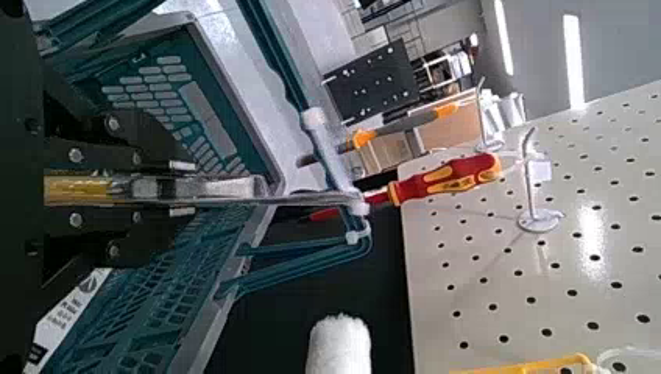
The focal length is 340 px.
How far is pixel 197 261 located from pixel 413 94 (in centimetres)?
484.1

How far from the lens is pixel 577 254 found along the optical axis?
0.913 feet

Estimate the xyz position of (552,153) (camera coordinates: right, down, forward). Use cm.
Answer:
(26.5, -4.3, 40.2)

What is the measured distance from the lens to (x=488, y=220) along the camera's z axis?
0.35 meters

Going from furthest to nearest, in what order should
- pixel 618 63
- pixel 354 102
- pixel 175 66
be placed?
pixel 354 102, pixel 618 63, pixel 175 66

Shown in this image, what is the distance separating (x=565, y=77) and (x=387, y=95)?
206.2 cm

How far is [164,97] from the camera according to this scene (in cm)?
35.2

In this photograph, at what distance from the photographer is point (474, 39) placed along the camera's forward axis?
547.0cm

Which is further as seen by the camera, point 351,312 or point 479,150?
point 479,150

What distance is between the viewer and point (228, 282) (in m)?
0.26

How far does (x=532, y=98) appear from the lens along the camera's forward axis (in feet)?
14.40

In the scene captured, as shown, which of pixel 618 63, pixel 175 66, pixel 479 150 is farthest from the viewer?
pixel 618 63

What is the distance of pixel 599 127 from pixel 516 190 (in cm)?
14.7

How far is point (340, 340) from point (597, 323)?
0.18 metres

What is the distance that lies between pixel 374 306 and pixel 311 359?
0.13m

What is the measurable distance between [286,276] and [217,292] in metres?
0.05

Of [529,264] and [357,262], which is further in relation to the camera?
[357,262]

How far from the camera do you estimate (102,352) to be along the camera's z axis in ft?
0.82

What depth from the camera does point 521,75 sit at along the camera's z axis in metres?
4.52

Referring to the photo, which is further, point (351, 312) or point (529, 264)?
point (351, 312)

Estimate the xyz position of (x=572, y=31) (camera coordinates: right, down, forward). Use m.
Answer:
(2.376, -1.558, 3.296)

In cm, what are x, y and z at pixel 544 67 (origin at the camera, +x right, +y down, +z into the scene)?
(251.3, -144.1, 394.9)

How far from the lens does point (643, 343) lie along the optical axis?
0.21 m
